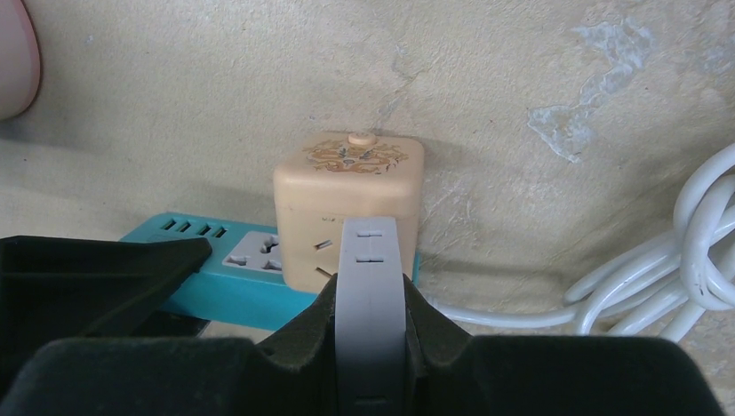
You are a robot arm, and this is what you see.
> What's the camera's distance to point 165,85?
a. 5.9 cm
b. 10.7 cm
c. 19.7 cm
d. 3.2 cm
c
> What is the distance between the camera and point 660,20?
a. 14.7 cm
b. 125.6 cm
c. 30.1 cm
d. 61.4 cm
a
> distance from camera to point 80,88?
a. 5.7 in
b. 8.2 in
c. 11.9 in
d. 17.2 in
b
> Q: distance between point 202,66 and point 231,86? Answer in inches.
0.7 in
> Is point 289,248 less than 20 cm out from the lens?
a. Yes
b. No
a
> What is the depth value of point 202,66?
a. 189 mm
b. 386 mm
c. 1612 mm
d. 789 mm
a
